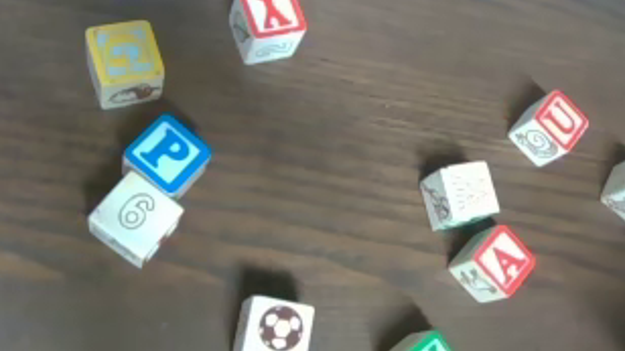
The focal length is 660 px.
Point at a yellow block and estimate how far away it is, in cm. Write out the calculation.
Pixel: (122, 51)
Edges: (91, 59), (157, 49)
Apparent size = √((157 - 91)² + (59 - 49)²) = 67 px
Actual size ≈ 3.0 cm
Distance from the camera = focal length × actual size / apparent size = 660 × 3.0 / 67 = 29.6 cm
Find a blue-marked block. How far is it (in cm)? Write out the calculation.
Pixel: (169, 153)
Edges: (141, 136), (195, 180)
Apparent size = √((195 - 141)² + (180 - 136)²) = 70 px
Actual size ≈ 3.1 cm
Distance from the camera = focal length × actual size / apparent size = 660 × 3.1 / 70 = 29.2 cm
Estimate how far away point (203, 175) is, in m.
0.342
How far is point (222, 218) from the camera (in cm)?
33.9
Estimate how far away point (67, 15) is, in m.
0.338
